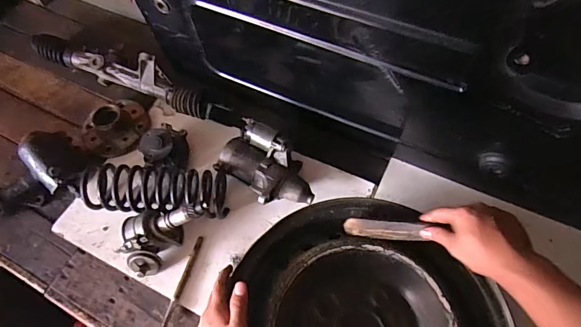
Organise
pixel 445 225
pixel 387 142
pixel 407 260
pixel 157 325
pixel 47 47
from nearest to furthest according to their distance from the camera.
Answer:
pixel 445 225 → pixel 407 260 → pixel 157 325 → pixel 387 142 → pixel 47 47

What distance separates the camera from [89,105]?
0.954 meters

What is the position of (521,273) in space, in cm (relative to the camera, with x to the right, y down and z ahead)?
(24.0, 11.4, 41.6)

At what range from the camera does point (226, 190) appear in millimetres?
784

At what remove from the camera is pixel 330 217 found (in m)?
0.610

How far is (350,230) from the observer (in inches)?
23.23

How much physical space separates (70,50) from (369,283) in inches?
33.25

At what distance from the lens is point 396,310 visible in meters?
0.551

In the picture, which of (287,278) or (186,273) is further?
(186,273)

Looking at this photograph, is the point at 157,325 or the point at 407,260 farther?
the point at 157,325

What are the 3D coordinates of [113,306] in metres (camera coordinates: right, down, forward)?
(-0.312, 0.252, 0.706)

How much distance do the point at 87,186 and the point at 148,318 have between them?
0.260 metres

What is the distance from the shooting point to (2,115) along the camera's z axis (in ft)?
3.014

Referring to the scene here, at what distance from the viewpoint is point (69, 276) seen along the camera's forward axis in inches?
28.88

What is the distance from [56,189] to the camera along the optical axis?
755 millimetres

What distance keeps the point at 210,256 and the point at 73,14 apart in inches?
33.15

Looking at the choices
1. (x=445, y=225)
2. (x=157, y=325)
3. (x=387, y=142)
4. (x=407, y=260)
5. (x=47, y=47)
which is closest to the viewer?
(x=445, y=225)

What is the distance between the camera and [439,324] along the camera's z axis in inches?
20.71

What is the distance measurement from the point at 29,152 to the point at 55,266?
21.6 centimetres

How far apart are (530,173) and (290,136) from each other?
0.468 m

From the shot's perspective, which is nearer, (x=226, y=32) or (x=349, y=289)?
(x=349, y=289)

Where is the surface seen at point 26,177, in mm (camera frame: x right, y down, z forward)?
(-514, 28, 781)

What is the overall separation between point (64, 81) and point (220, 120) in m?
0.421
